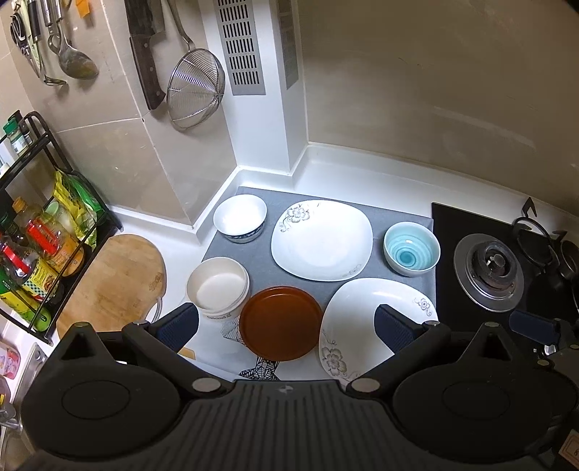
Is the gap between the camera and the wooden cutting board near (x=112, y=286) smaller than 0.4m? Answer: No.
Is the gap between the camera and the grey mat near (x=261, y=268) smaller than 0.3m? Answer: No.
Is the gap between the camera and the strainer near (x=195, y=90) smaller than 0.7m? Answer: Yes.
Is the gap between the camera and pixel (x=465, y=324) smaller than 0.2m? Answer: No.
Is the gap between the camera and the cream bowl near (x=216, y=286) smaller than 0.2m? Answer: No.
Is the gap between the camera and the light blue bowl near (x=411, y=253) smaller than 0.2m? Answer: No.
